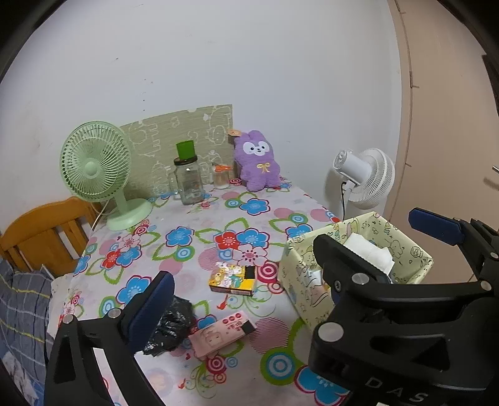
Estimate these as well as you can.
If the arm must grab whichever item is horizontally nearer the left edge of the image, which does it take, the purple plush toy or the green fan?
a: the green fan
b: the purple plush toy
a: the green fan

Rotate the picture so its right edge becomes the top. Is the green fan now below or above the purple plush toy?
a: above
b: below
b: below

